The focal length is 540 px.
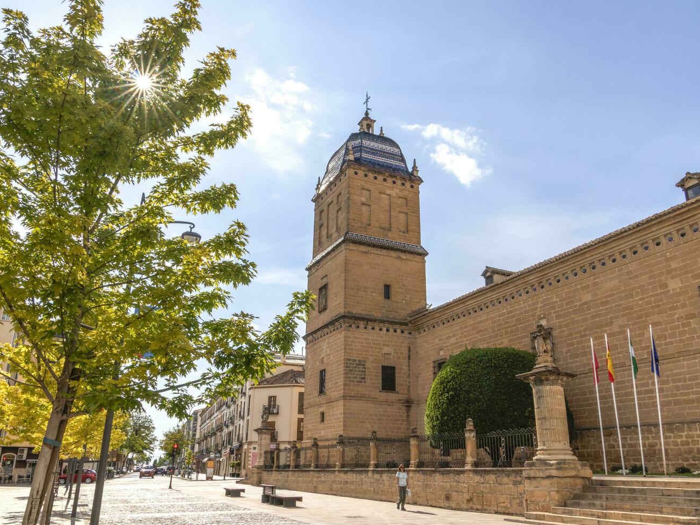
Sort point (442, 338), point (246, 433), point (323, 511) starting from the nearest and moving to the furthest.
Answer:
point (323, 511)
point (442, 338)
point (246, 433)

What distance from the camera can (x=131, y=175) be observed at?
817cm

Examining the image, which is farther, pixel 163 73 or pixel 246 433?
pixel 246 433

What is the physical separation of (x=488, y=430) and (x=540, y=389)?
3.97 meters

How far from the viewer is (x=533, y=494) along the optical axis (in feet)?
41.8

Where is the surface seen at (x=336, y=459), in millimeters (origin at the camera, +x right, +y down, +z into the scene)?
(-574, 8425, 23263)

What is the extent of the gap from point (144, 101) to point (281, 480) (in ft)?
78.9

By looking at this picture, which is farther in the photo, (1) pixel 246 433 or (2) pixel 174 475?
(2) pixel 174 475

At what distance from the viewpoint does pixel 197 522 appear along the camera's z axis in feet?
43.1

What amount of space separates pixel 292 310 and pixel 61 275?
3.37 metres

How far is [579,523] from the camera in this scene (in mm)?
11334

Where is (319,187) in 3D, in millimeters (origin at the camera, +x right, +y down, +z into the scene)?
(-1905, -4691, 33898)

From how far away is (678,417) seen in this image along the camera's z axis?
1485 cm

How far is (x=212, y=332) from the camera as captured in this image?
8.09 m

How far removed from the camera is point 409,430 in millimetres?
26575

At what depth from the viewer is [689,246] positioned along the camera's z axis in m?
15.7

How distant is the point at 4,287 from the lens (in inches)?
248

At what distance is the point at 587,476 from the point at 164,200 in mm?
11240

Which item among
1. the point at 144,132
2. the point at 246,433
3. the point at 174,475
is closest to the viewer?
the point at 144,132

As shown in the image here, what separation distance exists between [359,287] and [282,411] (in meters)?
24.8

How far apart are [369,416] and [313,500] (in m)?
6.40

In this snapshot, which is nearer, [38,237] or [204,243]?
[38,237]

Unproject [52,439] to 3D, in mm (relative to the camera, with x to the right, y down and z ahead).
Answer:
(-3944, 2338, 7182)
